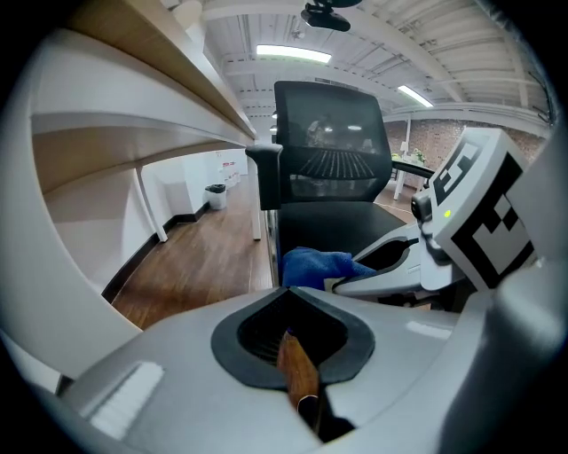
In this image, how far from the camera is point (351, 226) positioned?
0.396 metres

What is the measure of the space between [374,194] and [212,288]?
0.976 metres

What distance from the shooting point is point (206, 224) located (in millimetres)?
1288

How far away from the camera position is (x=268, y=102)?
3844mm

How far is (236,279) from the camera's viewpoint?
28.91 inches

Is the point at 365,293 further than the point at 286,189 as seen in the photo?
No

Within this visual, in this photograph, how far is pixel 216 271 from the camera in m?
0.775

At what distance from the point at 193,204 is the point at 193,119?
1.428 meters

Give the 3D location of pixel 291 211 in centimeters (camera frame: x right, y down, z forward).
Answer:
(2.5, -4.5, 48.0)

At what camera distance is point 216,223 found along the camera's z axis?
1324 mm

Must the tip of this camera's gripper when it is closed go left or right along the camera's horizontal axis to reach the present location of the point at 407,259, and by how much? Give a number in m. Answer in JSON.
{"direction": "right", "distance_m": 0.093}

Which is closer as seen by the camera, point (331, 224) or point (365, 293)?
point (365, 293)

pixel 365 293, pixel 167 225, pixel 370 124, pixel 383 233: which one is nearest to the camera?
pixel 365 293

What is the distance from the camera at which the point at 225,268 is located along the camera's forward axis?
31.65 inches

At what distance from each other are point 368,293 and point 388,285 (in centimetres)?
1.8

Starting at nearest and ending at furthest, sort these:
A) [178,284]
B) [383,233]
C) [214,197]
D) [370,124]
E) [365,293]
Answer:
[365,293], [383,233], [370,124], [178,284], [214,197]

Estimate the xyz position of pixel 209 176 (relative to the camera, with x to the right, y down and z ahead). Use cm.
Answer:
(-101.7, -64.1, 163.5)

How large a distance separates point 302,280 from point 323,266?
0.034 metres

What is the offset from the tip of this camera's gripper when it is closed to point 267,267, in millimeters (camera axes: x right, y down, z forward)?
(-117, 224, 716)

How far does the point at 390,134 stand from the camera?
11.503 feet

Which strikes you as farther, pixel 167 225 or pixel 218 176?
pixel 218 176

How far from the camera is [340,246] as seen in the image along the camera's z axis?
315 mm

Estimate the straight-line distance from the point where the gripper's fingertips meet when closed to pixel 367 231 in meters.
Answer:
0.356

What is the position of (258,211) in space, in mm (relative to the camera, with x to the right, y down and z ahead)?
(-191, -92, 971)

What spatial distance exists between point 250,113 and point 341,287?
6.206 meters

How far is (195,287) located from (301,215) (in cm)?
72.8

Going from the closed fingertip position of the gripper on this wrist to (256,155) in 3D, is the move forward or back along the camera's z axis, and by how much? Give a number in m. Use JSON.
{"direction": "forward", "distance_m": 0.032}
